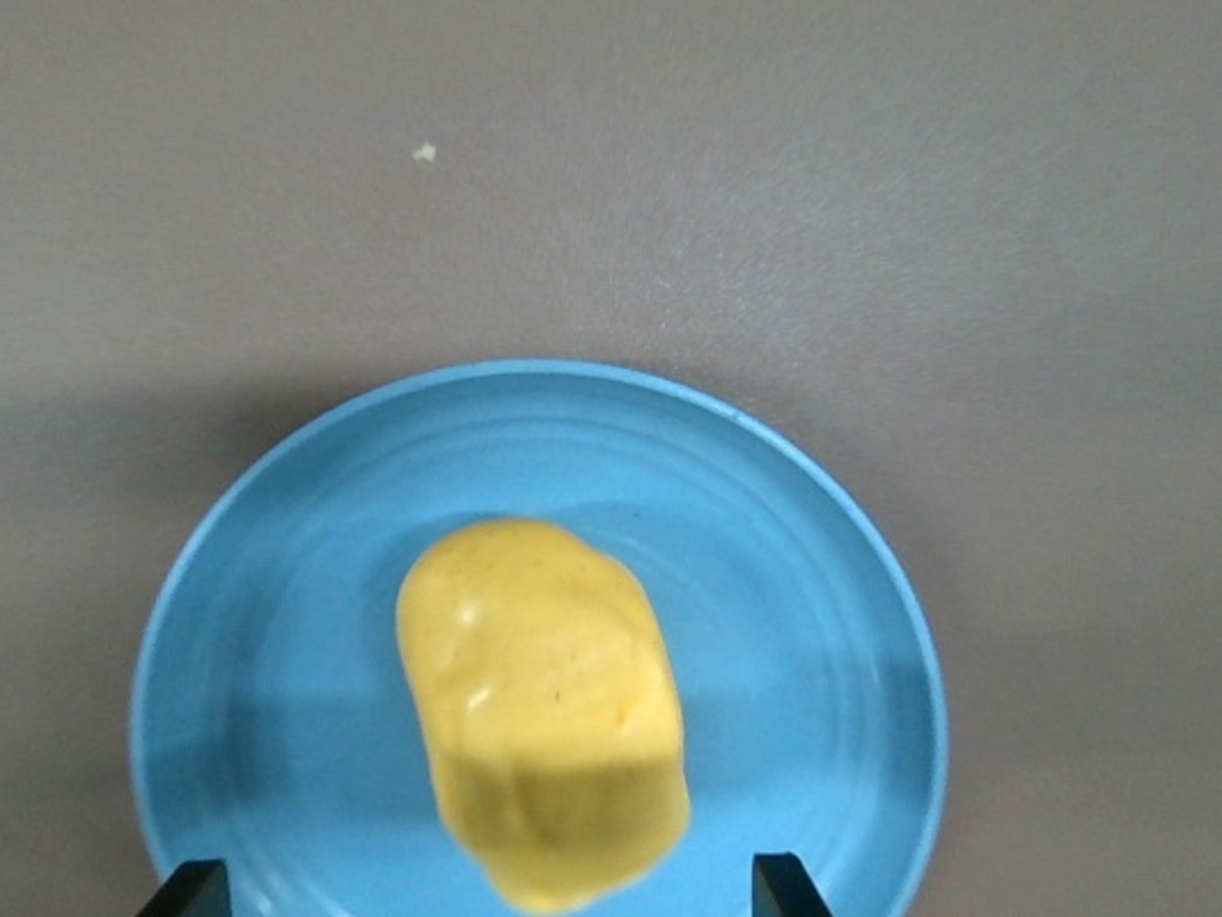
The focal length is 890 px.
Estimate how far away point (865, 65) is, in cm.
20.4
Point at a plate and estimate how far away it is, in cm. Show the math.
Pixel: (278, 746)
Opposite edges: (134, 730), (945, 730)
Span in the image = 945 − 134 = 811 px
True span ≈ 19.6 cm
Distance = focal length × true span ÷ span in the image = 890 × 19.6 ÷ 811 = 21.5 cm
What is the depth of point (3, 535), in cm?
23.1
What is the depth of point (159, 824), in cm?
22.2
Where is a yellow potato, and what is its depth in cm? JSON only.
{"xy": [533, 652], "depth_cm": 17.9}
